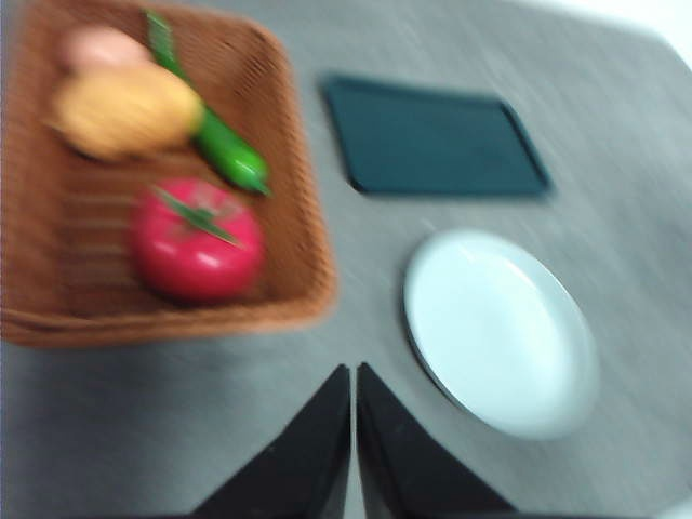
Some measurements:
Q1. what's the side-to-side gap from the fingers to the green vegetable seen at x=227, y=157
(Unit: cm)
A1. Should be 9.7 cm to the left.

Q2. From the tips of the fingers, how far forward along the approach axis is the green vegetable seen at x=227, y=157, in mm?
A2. 273 mm in the pointing direction.

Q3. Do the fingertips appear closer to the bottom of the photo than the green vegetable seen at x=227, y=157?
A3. Yes.

